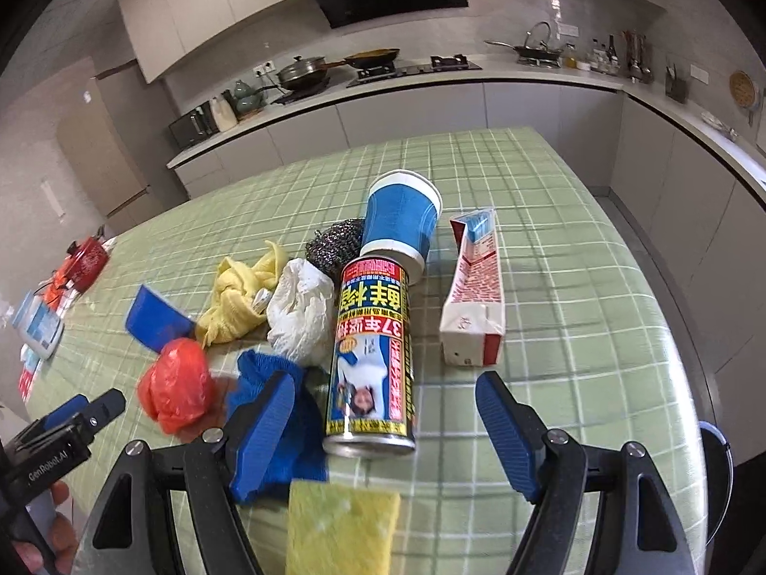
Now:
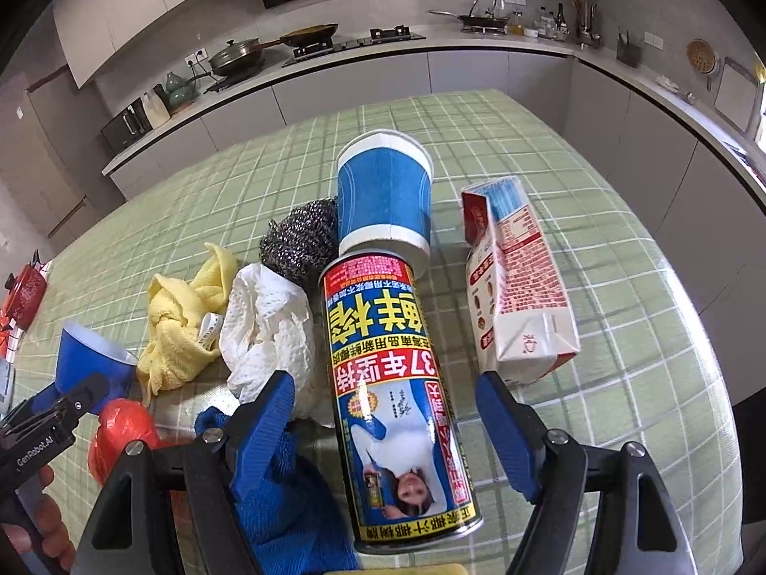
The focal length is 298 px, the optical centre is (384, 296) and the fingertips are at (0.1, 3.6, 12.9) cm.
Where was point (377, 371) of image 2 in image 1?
[361, 327]
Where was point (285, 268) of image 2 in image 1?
[321, 264]
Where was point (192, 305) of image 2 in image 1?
[251, 282]
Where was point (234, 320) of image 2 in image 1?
[280, 295]
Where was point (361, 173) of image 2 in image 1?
[381, 201]
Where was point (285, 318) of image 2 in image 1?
[315, 296]
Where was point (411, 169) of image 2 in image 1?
[417, 201]
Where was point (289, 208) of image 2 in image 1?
[334, 222]
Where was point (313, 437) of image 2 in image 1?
[320, 382]
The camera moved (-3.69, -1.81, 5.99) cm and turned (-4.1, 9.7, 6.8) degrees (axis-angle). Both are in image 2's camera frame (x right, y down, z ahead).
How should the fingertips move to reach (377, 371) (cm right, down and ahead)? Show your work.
Same point in image 1: (361, 327)
Lens distortion: small
Corrected for the turn = (361, 327) rotated by (4.1, -9.7, -6.8) degrees = (312, 312)
Parallax in x = 312 - 377 = -65 px
Pixels from centre = 312 - 384 = -72 px
Depth = (focal length · move right - pixels from centre · move ahead) / parallax = (298 · (-3.69) - (-72) · 5.99) / (-65) = (-1099.62 - (-431.28)) / (-65) = -668.34 / (-65) = 10.3 cm
Right of the camera = (x - centre x) · depth / focal length = (377 - 384) · 10.3 / 298 = -0.2 cm
Down from the camera = (y - centre y) · depth / focal length = (371 - 296) · 10.3 / 298 = 2.6 cm
From the fingertips = (right, down, depth) - fingertips = (-0.2, 2.6, 10.3) - (0.1, 3.6, 12.9) = (-0.3, -1.0, -2.6) cm
Is that point where the fingertips would close? maybe
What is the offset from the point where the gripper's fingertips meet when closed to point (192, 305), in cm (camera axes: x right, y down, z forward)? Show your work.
Same point in image 1: (251, 282)
Lens distortion: too large to triangulate
Depth ≈ 15.5 cm
Right of the camera ≈ -11.8 cm
Down from the camera ≈ 0.5 cm
From the fingertips = (right, down, depth) - fingertips = (-11.8, 0.5, 15.5) - (0.1, 3.6, 12.9) = (-11.9, -3.1, 2.6) cm
Is that point where the fingertips would close? no
